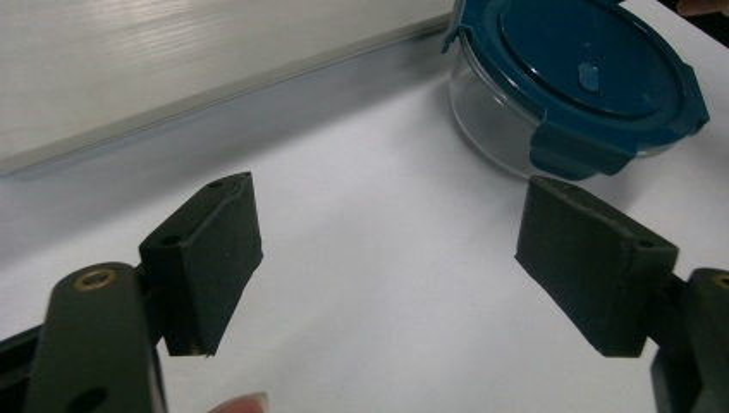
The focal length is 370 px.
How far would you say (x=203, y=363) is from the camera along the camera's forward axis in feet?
0.520

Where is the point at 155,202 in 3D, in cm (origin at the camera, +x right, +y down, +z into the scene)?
(-10.7, -0.2, 19.0)

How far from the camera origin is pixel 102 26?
22.0cm

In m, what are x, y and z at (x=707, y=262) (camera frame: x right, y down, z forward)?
(0.233, 0.038, 0.251)

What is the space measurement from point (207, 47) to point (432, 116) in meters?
0.154

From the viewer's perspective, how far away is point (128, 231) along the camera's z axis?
0.179 m

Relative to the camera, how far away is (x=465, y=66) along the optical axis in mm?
237

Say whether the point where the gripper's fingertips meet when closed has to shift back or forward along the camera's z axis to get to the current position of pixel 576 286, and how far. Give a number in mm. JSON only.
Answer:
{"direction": "back", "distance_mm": 21}

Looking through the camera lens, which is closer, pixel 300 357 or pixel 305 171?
pixel 300 357

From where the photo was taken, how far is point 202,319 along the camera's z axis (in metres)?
0.075

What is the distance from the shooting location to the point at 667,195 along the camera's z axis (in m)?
0.277

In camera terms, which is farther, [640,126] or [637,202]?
[637,202]

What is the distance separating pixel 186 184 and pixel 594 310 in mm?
189

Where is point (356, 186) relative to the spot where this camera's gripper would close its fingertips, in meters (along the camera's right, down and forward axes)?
(-0.009, -0.007, 0.113)

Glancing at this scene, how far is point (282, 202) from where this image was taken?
0.205 meters

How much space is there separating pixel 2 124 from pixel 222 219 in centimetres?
17.5

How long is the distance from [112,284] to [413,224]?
0.167 meters

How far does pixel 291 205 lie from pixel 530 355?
14.8 cm

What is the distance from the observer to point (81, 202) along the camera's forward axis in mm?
181

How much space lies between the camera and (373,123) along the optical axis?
24.9cm

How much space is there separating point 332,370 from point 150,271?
0.384 ft

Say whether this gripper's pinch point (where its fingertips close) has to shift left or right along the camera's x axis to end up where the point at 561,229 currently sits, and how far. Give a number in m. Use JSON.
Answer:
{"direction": "right", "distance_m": 0.044}

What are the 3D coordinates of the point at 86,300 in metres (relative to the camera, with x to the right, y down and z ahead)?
(-0.048, 0.016, 0.063)

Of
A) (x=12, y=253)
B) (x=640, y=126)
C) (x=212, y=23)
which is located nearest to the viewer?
(x=12, y=253)

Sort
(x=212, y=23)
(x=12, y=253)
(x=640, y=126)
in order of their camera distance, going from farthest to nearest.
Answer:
1. (x=212, y=23)
2. (x=640, y=126)
3. (x=12, y=253)

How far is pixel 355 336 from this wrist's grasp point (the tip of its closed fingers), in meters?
0.097

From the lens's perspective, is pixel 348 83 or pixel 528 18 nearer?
pixel 528 18
